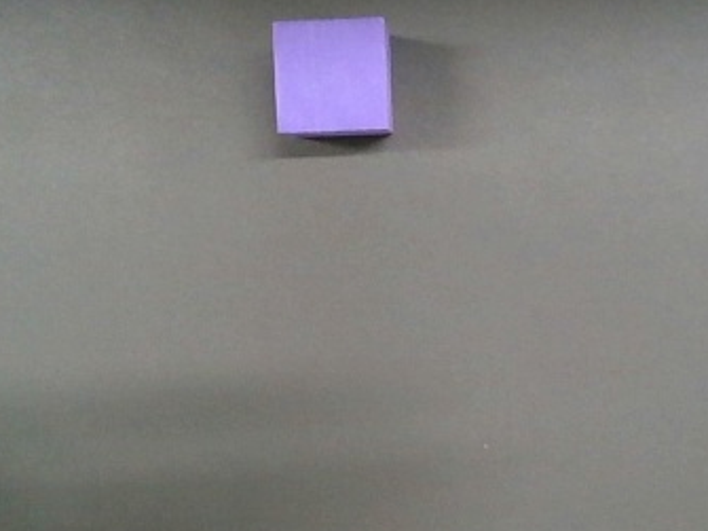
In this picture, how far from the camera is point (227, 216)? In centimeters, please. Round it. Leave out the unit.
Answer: 53
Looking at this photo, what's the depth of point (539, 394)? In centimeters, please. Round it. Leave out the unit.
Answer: 52
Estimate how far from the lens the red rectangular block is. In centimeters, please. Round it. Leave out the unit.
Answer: red rectangular block not visible
